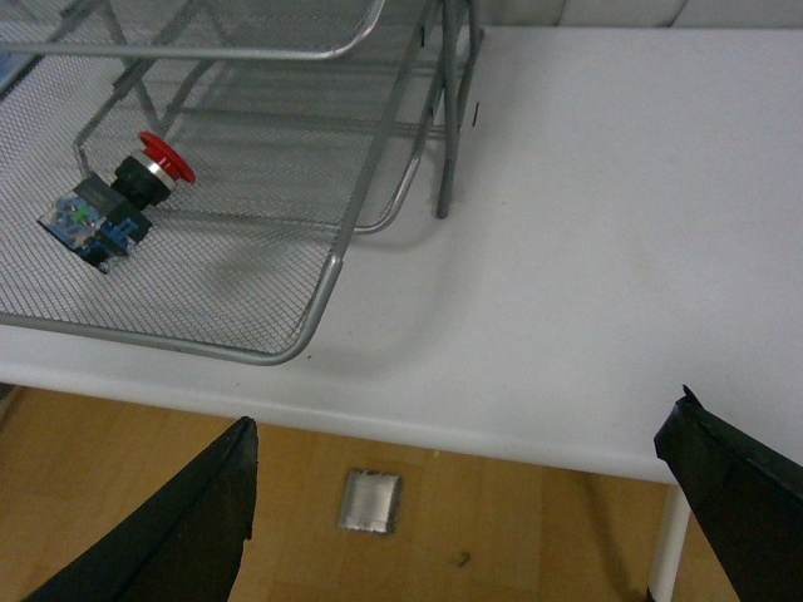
Query: Does the small metal plate surpass 0.08m in width?
Result: Yes.
